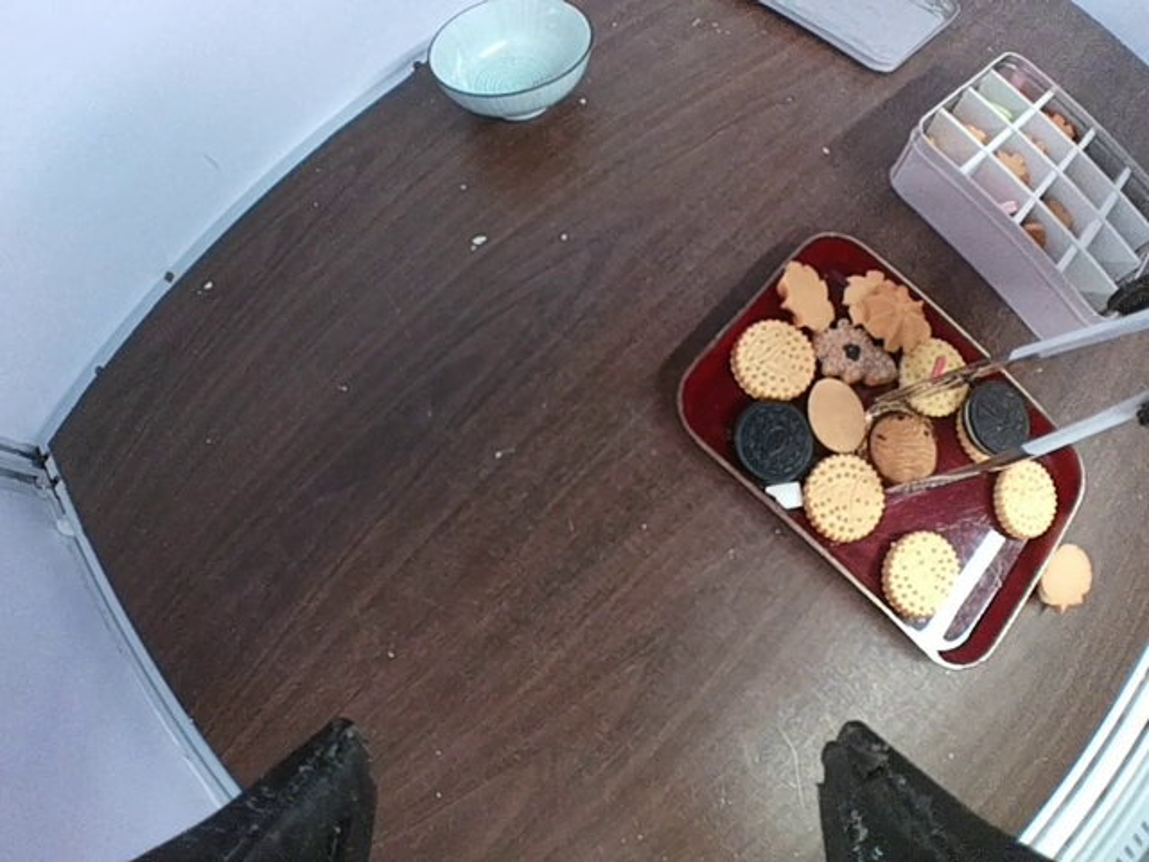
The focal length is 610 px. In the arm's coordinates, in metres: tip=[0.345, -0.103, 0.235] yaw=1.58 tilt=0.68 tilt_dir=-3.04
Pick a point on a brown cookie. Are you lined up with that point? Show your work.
Brown cookie: pixel (848, 354)
Going straight down, the gripper lands at: (626, 652)
Error right in the picture ≈ 0.131 m
Error up in the picture ≈ 0.163 m
Picture right, in the arm's axes = (cos(yaw), sin(yaw)) = (cos(1.58), sin(1.58)) = (-0.009, 1.000)
Picture up, in the arm's axes = (-sin(yaw), cos(yaw)) = (-1.000, -0.009)
Move = error right · picture right + error up · picture up = 0.131 · (-0.009, 1.000) + 0.163 · (-1.000, -0.009) = (-0.164, 0.130) m
Target = tip + move = (0.345, -0.103) + (-0.164, 0.130) = (0.181, 0.027) m
Distance to move = √((-0.164)² + 0.130²) = 0.209 m
Lined up (within 0.02 m)? 0.209 ≥ 0.02, so no
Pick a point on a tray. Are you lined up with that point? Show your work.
Tray: pixel (959, 510)
Going straight down, the gripper lands at: (626, 652)
Error right in the picture ≈ 0.200 m
Error up in the picture ≈ 0.071 m
Picture right, in the arm's axes = (cos(yaw), sin(yaw)) = (cos(1.58), sin(1.58)) = (-0.009, 1.000)
Picture up, in the arm's axes = (-sin(yaw), cos(yaw)) = (-1.000, -0.009)
Move = error right · picture right + error up · picture up = 0.200 · (-0.009, 1.000) + 0.071 · (-1.000, -0.009) = (-0.073, 0.199) m
Target = tip + move = (0.345, -0.103) + (-0.073, 0.199) = (0.272, 0.096) m
Distance to move = √((-0.073)² + 0.199²) = 0.212 m
Lined up (within 0.02 m)? 0.212 ≥ 0.02, so no
